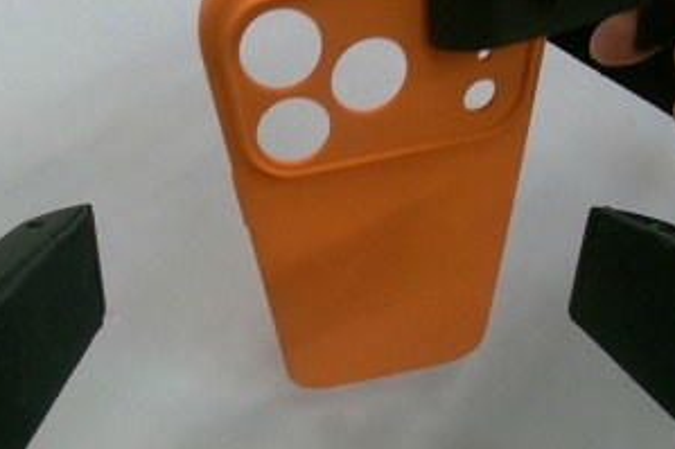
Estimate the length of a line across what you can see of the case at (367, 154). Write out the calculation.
Real size: about 7.4 cm
Edge pixels: (236, 183), (530, 120)
Size in pixels = sqrt((530 - 236)^2 + (183 - 120)^2) = 301 px
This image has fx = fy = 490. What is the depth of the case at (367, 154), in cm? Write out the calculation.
Distance from the camera = focal length * real size / size in pixels = 490 * 7.4 / 301 = 12.0 cm
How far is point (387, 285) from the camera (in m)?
0.151
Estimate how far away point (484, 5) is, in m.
0.090
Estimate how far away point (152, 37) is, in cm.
30.4
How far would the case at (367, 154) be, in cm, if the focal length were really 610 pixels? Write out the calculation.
Distance from the camera = focal length * real size / size in pixels = 610 * 7.4 / 301 = 15.0 cm
